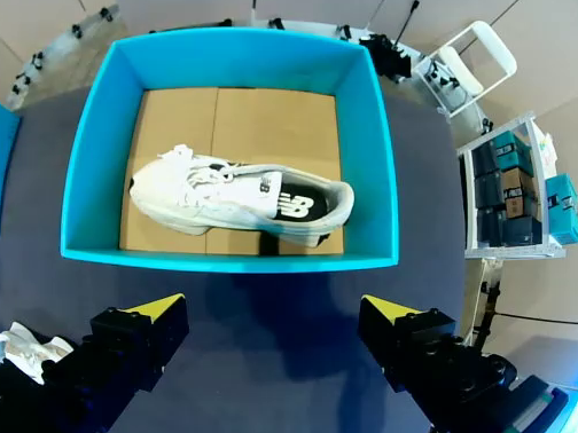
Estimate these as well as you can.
Q: Please determine how far apart pixel 110,164 and pixel 333,78 are. [inches]
A: 14.7 inches
Q: how far is pixel 301,146 from pixel 442,139 in real life
[inches]
A: 13.9 inches
Q: Measure pixel 149,243 to pixel 432,62, straight line. [inches]
A: 89.1 inches
